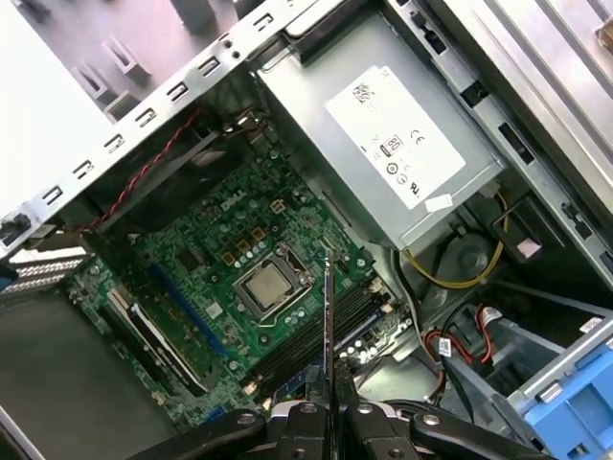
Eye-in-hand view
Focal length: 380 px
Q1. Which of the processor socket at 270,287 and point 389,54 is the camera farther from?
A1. processor socket at 270,287

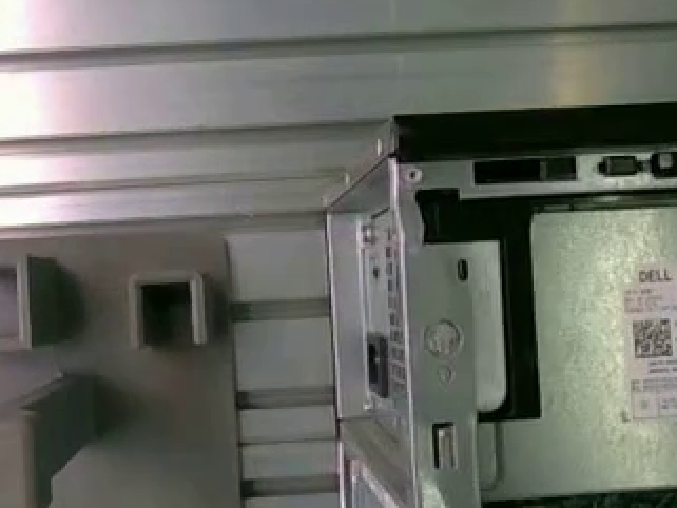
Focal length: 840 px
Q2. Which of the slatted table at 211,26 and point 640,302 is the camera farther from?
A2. slatted table at 211,26

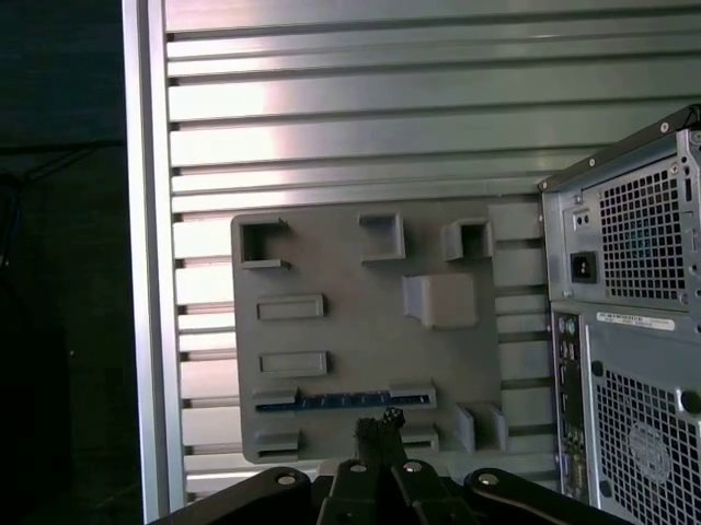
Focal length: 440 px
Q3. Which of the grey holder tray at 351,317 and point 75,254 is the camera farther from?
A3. point 75,254

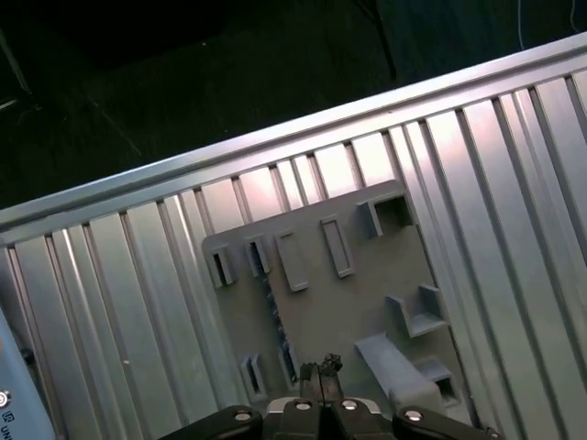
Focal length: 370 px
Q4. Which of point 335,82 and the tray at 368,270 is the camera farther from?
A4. point 335,82

